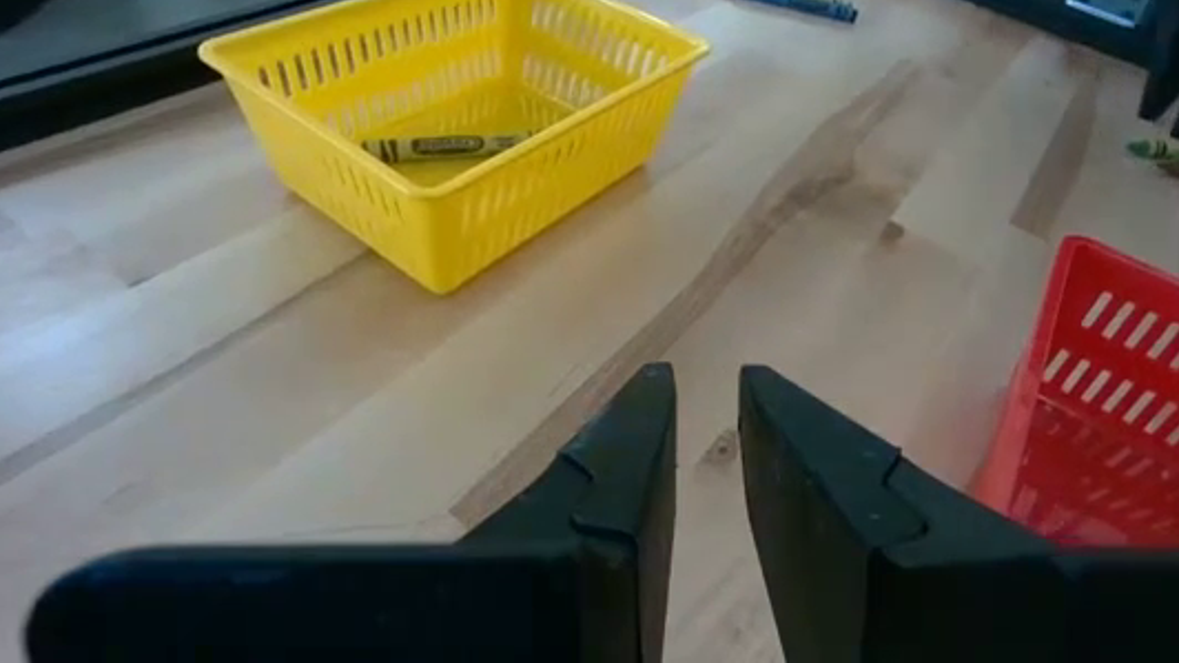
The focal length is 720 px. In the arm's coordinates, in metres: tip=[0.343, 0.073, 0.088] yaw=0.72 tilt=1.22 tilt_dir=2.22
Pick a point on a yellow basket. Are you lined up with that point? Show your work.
Yellow basket: pixel (462, 98)
Going straight down, the gripper lands at: (614, 653)
Gap right in the image ≈ -0.080 m
Gap up in the image ≈ 0.231 m
Image right, in the arm's axes = (cos(yaw), sin(yaw)) = (cos(0.72), sin(0.72)) = (0.752, 0.659)
Image up, in the arm's axes = (-sin(yaw), cos(yaw)) = (-0.659, 0.752)
Move = gap right × image right + gap up × image up = -0.080 × (0.752, 0.659) + 0.231 × (-0.659, 0.752) = (-0.212, 0.121) m
Target = tip + move = (0.343, 0.073) + (-0.212, 0.121) = (0.131, 0.194) m
Length of the move = √((-0.212)² + 0.121²) = 0.244 m
Lined up (within 0.02 m)? 0.244 ≥ 0.02, so no
